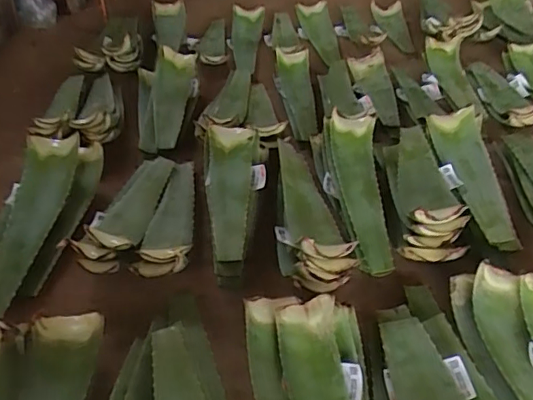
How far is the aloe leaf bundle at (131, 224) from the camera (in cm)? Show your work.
Edge pixels: (70, 241), (193, 241)
True size: about 27.0 cm
Apparent size = 193 - 70 = 123 px
Focal length: about 530 px
Distance = focal length * true size / apparent size = 530 * 27.0 / 123 = 116.3 cm
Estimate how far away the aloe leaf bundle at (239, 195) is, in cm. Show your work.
Edge pixels: (235, 128), (235, 286)
True size: about 34.3 cm
Apparent size = 286 - 128 = 158 px
Distance = focal length * true size / apparent size = 530 * 34.3 / 158 = 115.1 cm
